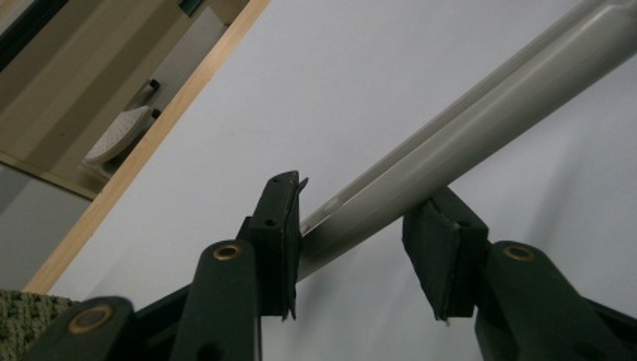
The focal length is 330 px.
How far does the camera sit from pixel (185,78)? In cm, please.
178.0 centimeters
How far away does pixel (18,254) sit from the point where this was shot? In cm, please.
107.6 centimeters
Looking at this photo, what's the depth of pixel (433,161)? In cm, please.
7.7 centimeters
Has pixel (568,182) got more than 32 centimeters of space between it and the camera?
no
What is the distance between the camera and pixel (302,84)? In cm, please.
27.7 centimeters
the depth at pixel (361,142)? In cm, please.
21.7 centimeters
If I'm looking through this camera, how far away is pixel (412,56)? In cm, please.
23.3 centimeters
